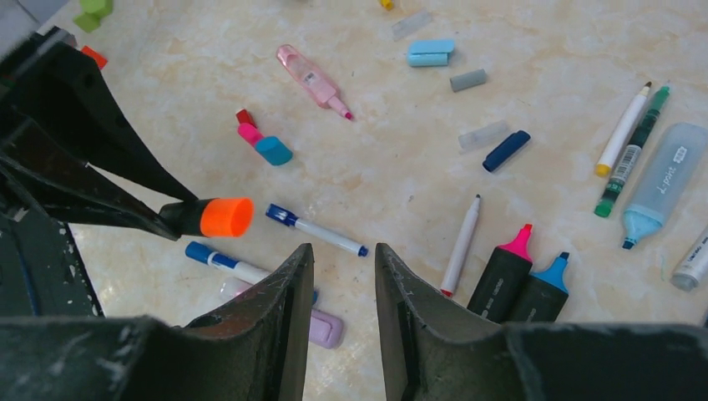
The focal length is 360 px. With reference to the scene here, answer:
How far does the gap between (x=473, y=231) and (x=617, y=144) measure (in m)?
0.124

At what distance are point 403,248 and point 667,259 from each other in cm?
18.0

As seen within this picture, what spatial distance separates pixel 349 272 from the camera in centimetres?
30.5

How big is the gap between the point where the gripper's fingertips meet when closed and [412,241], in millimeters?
159

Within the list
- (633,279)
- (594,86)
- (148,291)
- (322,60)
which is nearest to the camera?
(633,279)

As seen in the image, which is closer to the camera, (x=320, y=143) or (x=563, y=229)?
(x=563, y=229)

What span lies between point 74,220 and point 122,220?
32mm

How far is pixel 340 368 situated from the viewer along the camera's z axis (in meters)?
0.280

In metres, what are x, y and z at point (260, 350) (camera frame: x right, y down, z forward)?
(-0.016, 0.024, 0.059)

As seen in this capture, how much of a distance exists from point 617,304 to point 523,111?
0.542 feet

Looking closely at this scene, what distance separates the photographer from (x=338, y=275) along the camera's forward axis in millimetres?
308

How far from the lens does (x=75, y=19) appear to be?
0.571 m

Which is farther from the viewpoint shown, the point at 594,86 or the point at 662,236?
the point at 594,86

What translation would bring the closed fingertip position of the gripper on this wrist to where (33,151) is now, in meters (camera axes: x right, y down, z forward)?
(-0.150, -0.045, 0.022)

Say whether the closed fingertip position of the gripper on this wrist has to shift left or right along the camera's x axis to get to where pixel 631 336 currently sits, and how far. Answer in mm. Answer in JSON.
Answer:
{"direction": "right", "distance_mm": 31}

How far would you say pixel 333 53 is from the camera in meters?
0.400

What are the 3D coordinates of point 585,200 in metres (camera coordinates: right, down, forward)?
(0.174, -0.002, 0.269)

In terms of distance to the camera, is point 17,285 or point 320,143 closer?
point 320,143

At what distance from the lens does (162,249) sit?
0.375m

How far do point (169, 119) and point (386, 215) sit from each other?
312 millimetres

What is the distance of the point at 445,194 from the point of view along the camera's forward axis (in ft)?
0.998

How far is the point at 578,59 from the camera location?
31.1 centimetres

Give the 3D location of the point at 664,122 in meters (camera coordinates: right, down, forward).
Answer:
(0.236, -0.061, 0.272)

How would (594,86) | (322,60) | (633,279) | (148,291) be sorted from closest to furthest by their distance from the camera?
(633,279) → (594,86) → (148,291) → (322,60)

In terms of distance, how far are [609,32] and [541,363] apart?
15.05 inches

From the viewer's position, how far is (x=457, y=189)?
303mm

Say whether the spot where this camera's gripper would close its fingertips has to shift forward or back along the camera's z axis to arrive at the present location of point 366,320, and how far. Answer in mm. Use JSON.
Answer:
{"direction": "forward", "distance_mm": 138}
